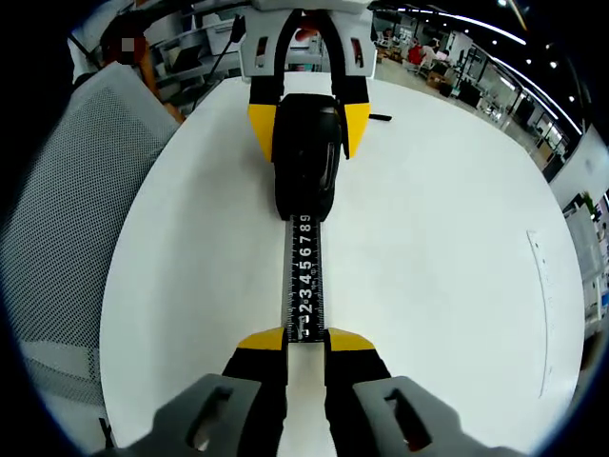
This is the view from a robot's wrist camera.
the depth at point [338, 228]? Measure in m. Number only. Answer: 0.163
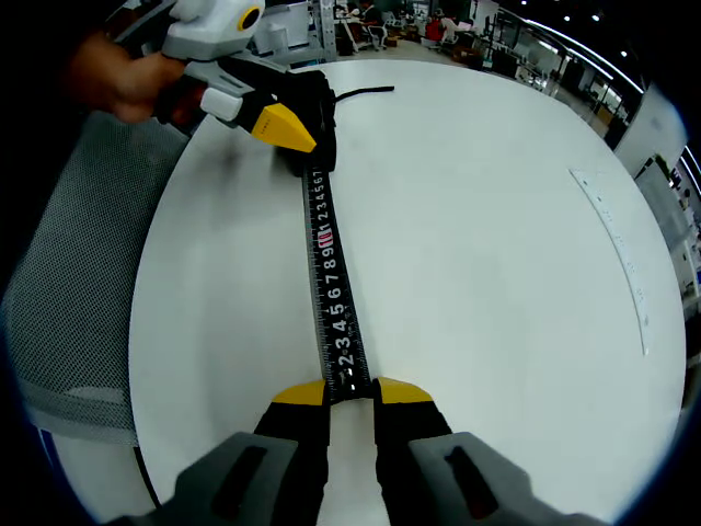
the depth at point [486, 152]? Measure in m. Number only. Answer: 0.210
